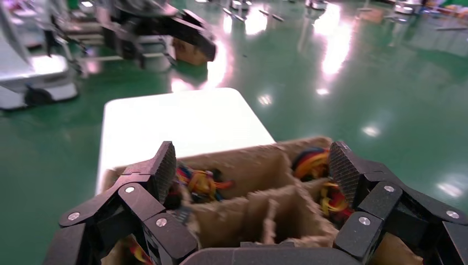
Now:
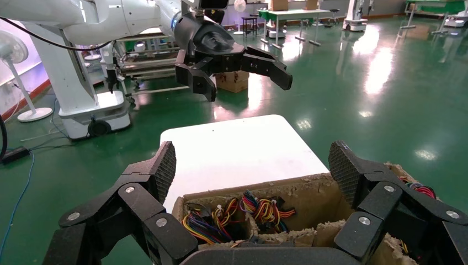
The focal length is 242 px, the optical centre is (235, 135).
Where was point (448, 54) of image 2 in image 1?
[396, 39]
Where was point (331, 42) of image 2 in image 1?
[294, 18]
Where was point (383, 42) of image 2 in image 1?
[342, 23]
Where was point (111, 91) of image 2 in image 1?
[49, 55]
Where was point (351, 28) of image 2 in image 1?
[314, 6]
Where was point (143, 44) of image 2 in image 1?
[92, 4]
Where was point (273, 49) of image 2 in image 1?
[236, 21]
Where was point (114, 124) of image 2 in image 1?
[56, 93]
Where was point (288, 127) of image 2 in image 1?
[242, 100]
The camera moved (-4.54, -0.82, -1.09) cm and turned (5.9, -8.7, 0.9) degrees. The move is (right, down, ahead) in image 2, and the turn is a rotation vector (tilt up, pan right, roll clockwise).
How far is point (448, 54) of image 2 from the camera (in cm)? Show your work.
Same point in image 1: (396, 39)
Lens distortion: small
Without the rotation = (396, 39) rotated by (-5.9, 8.7, -0.9) degrees = (446, 54)
Disparity in x = 446 - 448 = -2 px, too small to triangulate
Estimated depth ≈ 385.6 cm
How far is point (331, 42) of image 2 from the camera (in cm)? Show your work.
Same point in image 1: (294, 18)
Lens distortion: small
Without the rotation = (294, 18) rotated by (-5.9, 8.7, -0.9) degrees = (329, 41)
Disparity in x = 329 - 331 = -2 px, too small to triangulate
Estimated depth ≈ 474.2 cm
